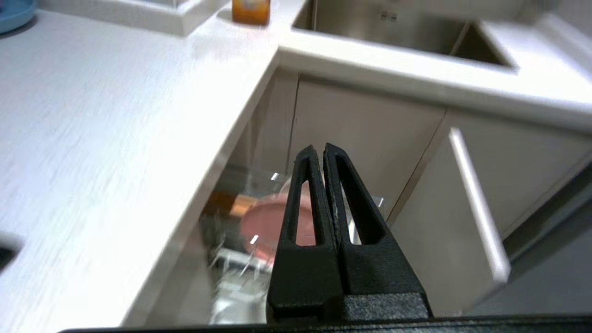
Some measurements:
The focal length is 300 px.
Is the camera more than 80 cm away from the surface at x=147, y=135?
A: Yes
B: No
B
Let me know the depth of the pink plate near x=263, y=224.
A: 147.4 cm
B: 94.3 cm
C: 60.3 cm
C
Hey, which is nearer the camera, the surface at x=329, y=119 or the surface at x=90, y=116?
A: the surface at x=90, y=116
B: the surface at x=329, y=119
A
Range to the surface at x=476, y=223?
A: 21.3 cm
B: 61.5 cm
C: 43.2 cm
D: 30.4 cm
C
